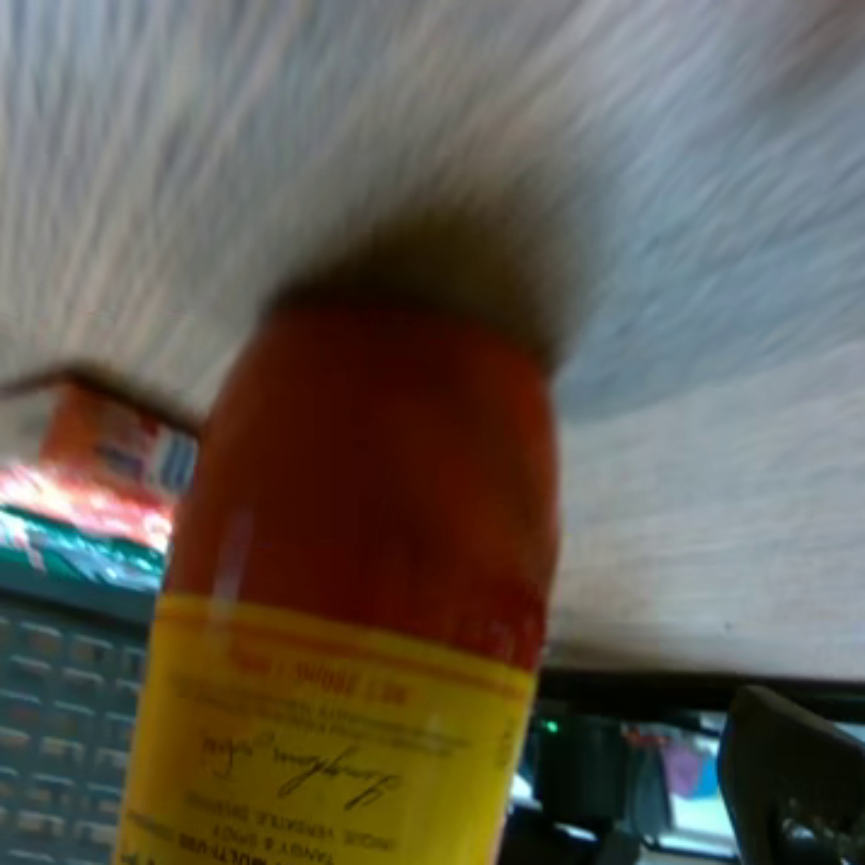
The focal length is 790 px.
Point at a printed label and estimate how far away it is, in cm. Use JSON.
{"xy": [330, 737], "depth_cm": 9.7}
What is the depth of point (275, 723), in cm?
9.9
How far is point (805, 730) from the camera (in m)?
0.079
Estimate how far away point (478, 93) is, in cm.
8.0
